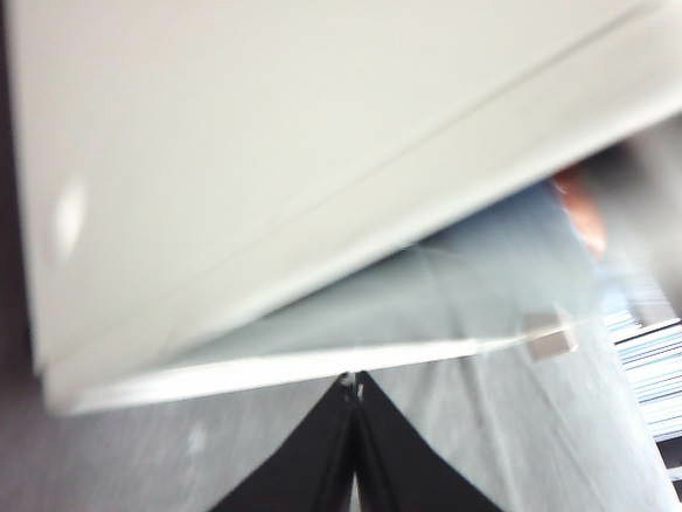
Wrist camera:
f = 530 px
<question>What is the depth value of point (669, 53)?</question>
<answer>7.8 cm</answer>
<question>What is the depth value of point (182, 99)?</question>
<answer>12.7 cm</answer>
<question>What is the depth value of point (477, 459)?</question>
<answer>39.2 cm</answer>
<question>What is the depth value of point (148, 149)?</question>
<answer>13.2 cm</answer>
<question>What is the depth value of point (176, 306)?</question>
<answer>12.4 cm</answer>
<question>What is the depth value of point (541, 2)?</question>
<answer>8.6 cm</answer>
